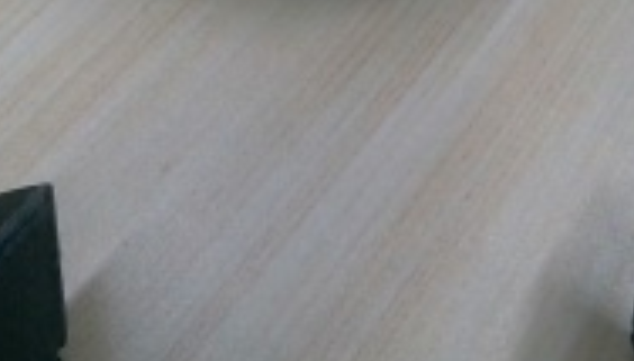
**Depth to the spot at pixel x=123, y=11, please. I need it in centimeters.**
12.9 centimeters.

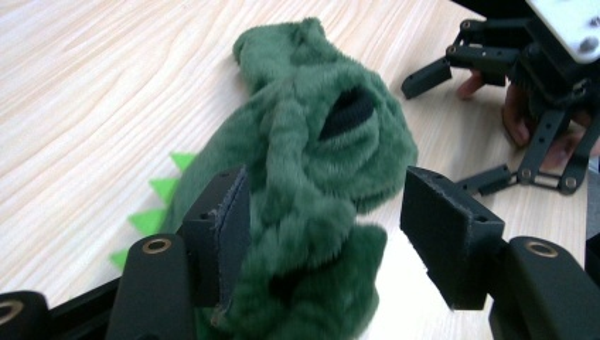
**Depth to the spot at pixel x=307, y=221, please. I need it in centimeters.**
14.0 centimeters.

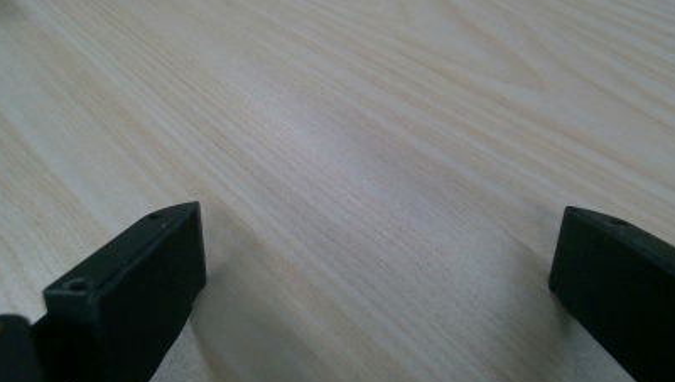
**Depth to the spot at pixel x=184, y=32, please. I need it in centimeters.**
14.2 centimeters.

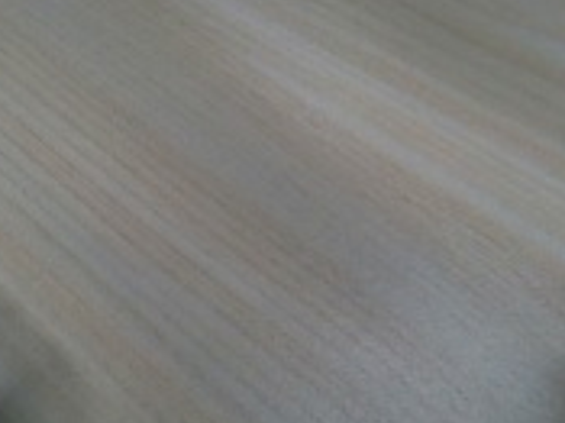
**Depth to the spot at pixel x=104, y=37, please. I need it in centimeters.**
13.2 centimeters.

